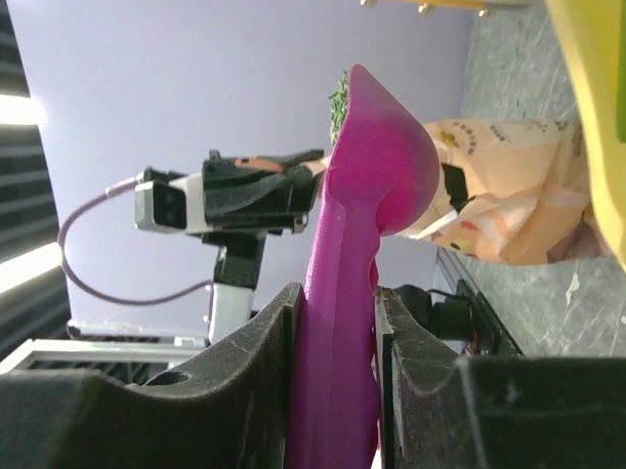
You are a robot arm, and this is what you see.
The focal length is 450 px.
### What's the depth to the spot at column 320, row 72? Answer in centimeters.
about 87.1 cm

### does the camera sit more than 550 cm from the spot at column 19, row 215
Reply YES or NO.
NO

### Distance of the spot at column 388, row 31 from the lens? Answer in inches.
about 32.8 in

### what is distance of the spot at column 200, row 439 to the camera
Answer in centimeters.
about 5.4 cm

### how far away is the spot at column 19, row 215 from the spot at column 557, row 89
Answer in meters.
about 3.369 m

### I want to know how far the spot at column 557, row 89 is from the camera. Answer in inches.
about 18.3 in

